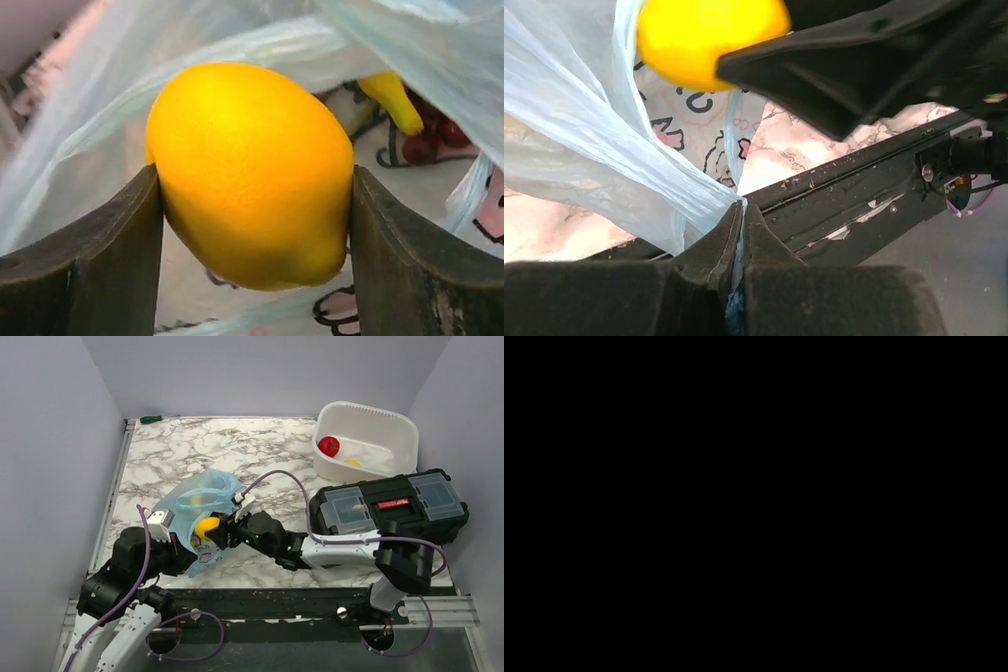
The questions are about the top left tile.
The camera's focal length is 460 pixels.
**Does the width of the yellow citrus seen at (252, 173) exceed 0.1m? Answer yes or no.**
No.

**what is distance of the yellow citrus seen at (252, 173) to the camera
Use m.**
0.12m.

